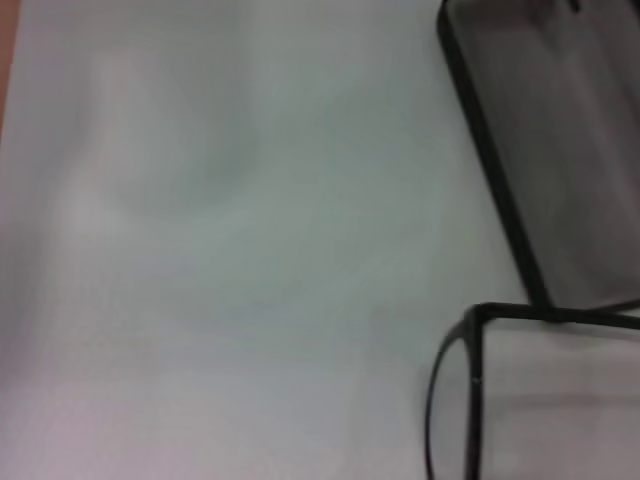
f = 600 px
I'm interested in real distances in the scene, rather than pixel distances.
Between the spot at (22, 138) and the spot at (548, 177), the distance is 23 cm.
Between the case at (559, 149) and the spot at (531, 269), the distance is 6 cm.
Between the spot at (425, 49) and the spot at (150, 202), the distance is 15 cm.
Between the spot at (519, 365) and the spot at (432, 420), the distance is 4 cm.
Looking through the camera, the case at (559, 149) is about 28 cm away.
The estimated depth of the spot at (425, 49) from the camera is 30 cm.
